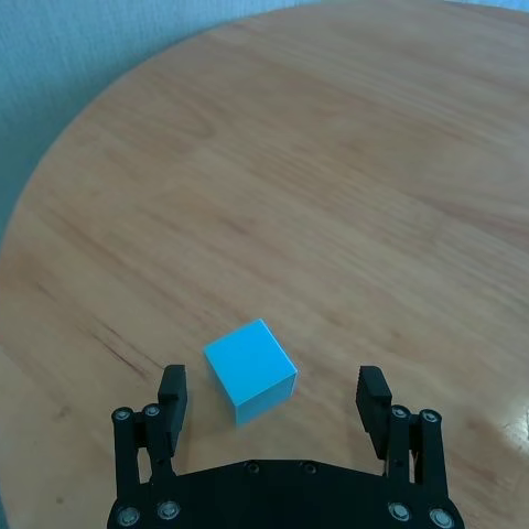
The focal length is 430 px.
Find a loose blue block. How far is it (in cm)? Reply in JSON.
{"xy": [251, 371], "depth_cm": 18.0}
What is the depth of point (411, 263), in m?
0.25
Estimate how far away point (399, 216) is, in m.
0.27
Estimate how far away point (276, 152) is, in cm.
30.5
